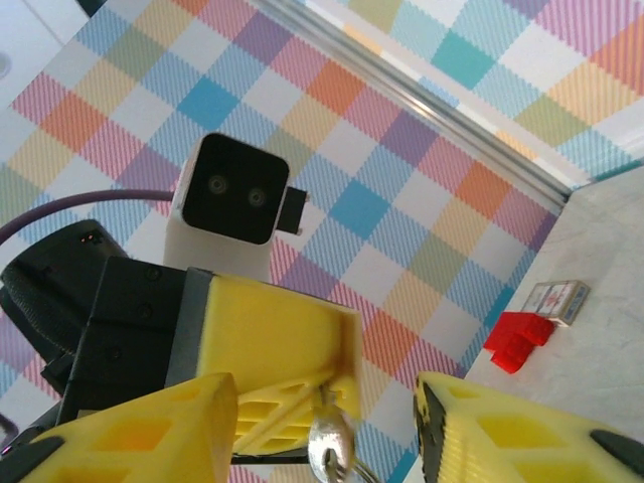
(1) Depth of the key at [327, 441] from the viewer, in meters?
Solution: 0.090 meters.
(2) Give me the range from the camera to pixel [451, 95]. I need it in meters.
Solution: 0.725 meters.
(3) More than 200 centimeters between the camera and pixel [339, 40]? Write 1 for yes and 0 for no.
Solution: 0
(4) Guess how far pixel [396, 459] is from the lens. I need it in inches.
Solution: 26.6 inches.
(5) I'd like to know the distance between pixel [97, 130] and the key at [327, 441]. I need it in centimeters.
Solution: 80.0 centimeters.
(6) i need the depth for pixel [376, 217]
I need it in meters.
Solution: 0.739 meters.
